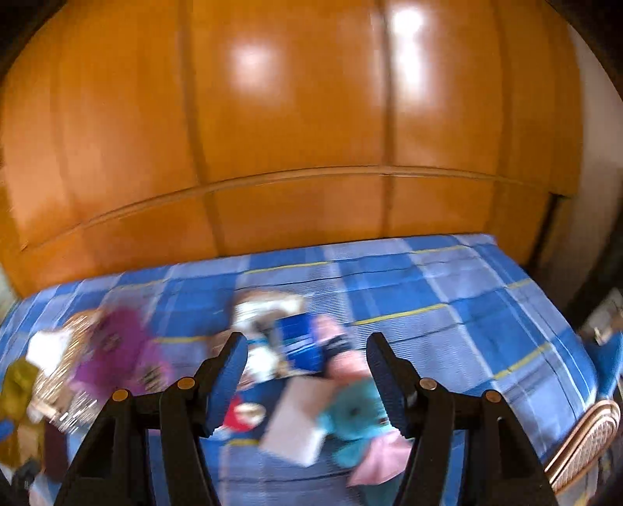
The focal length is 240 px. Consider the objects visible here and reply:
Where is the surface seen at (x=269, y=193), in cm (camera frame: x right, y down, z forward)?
(-7.3, -15.6, 45.3)

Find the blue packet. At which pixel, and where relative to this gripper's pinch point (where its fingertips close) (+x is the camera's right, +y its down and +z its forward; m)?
(300, 343), offset (-0.008, 0.043, 0.131)

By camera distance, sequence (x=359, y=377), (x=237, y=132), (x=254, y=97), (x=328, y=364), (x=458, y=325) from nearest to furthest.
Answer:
(x=359, y=377), (x=328, y=364), (x=458, y=325), (x=254, y=97), (x=237, y=132)

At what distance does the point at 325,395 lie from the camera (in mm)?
221

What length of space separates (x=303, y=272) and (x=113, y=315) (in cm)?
39.2

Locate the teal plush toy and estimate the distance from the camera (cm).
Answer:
[354,416], 17.2 cm

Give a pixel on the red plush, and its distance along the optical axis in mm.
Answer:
[234,419], 202 mm

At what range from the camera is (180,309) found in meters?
0.366

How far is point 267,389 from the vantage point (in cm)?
25.6

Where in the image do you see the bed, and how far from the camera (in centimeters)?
(467, 311), 32.1 centimeters

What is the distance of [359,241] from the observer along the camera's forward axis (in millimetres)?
540

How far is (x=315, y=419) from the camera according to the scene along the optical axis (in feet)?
0.655

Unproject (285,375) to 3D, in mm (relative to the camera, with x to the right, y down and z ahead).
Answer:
(-22, 117, 251)

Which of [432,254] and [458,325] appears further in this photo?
[432,254]

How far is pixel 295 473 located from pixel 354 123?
535 mm

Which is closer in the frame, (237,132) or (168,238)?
(237,132)

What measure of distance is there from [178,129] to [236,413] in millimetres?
468

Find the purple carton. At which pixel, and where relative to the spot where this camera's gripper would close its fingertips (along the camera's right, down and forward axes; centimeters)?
(120, 346), offset (-30.9, 8.7, 16.6)

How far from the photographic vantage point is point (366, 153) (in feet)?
1.387

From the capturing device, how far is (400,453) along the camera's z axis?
15.4 centimetres

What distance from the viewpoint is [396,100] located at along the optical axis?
0.357 metres

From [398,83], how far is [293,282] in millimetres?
444
